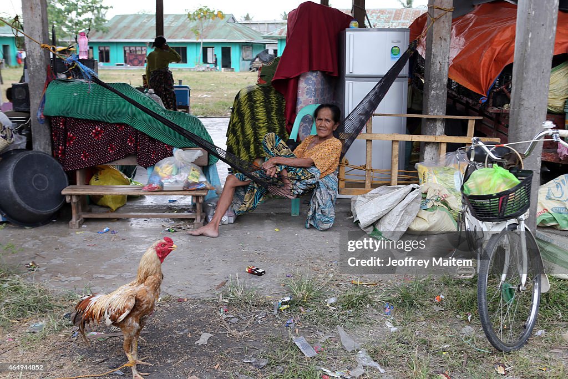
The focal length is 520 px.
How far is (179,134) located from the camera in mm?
4125

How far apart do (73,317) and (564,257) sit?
3016mm

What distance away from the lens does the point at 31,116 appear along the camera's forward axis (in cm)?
448

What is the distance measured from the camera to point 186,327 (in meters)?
2.80

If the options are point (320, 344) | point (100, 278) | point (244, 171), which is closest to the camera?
point (320, 344)

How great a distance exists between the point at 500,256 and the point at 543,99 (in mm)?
1127

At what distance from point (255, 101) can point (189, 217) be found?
4.35ft

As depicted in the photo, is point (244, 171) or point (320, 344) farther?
point (244, 171)

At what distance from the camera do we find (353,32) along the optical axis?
5.12m

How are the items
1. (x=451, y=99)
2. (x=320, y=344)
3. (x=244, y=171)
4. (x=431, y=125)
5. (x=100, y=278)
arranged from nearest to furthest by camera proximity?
(x=320, y=344)
(x=100, y=278)
(x=244, y=171)
(x=431, y=125)
(x=451, y=99)

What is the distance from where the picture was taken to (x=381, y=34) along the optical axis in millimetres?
5133

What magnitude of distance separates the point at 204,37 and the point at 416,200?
1039 inches

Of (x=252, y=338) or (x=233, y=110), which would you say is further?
(x=233, y=110)

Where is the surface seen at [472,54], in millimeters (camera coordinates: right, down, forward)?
(1884, -1344, 5215)

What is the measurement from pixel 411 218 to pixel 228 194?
149 cm

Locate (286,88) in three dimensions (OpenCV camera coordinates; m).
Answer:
(0.03, -1.02, 5.26)

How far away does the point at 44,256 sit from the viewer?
12.2 feet

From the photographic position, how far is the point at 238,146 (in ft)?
15.9

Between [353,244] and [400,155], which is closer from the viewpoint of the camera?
[353,244]

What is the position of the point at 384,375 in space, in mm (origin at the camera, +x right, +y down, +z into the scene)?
(467, 863, 2428)

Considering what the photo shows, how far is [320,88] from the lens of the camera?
528cm

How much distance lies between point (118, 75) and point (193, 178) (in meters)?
20.6

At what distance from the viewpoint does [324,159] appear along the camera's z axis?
424 cm
